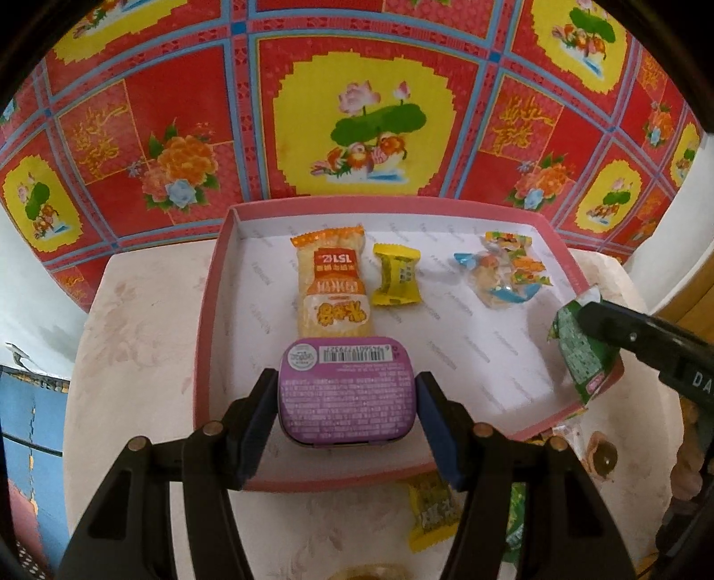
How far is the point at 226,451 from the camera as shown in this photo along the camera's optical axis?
67 millimetres

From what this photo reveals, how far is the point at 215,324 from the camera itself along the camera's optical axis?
137 millimetres

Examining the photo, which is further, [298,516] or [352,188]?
[352,188]

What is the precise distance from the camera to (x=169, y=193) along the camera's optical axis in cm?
15.6

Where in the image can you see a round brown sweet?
(603,455)

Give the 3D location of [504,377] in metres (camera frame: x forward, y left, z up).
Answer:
(0.151, -0.103, -0.048)

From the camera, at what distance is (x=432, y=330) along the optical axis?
0.17 meters

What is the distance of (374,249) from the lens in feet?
0.59

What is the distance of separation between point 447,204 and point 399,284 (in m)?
0.09

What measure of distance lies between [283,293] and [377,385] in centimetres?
9.2

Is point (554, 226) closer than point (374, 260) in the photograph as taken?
No

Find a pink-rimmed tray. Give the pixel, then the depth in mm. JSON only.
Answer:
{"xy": [210, 312], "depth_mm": 134}

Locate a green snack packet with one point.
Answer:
(580, 357)

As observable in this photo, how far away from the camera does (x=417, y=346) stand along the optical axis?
16.0 cm

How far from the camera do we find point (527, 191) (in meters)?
0.19

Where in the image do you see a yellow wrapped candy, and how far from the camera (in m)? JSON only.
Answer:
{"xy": [395, 281], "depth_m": 0.165}

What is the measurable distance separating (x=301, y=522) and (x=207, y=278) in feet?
0.45

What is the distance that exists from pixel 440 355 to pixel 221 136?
0.19 meters

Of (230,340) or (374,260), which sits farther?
(374,260)

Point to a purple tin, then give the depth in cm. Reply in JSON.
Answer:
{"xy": [348, 393], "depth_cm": 10.6}

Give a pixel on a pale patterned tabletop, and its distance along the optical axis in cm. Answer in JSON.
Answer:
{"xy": [134, 357], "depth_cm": 13.7}

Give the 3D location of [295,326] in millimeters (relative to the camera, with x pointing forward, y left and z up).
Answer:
(160, 30, -13)

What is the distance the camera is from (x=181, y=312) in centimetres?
16.0
